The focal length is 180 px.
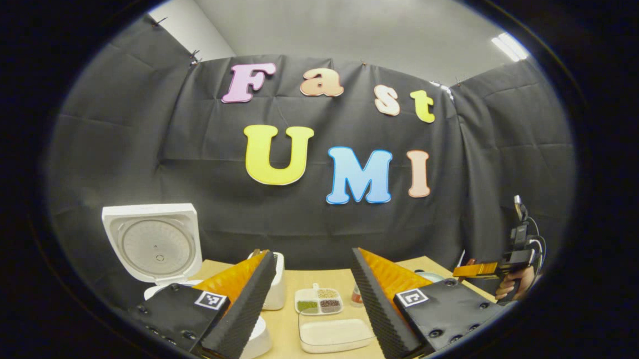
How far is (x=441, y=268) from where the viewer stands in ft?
2.060

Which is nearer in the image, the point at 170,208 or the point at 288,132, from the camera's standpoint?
the point at 170,208

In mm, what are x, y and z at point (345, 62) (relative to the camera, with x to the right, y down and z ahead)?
(184, -878, 930)

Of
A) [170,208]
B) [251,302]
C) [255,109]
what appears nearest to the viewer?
[251,302]

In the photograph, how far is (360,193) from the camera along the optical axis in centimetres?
92.7

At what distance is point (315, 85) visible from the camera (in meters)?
0.909

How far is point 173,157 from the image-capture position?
73.2 centimetres

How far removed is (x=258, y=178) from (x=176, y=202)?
0.511m

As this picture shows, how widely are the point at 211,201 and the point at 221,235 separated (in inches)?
8.23

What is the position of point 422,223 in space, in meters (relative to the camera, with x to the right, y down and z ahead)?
(0.616, 0.301, 0.901)

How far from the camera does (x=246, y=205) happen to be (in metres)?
0.823

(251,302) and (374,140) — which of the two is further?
(374,140)

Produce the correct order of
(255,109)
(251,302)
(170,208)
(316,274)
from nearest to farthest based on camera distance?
(251,302) → (170,208) → (316,274) → (255,109)

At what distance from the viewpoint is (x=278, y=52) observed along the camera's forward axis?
1852mm

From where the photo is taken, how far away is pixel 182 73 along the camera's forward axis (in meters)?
0.693

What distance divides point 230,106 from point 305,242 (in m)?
0.938

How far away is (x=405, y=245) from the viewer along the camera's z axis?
89.3 centimetres

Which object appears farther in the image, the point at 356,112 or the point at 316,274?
the point at 356,112

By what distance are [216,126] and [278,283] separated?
896 mm

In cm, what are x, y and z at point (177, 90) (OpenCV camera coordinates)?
(-89.6, -64.8, 70.7)

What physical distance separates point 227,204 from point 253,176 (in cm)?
21.5

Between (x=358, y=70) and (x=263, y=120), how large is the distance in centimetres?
72.4

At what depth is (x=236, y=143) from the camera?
0.827m
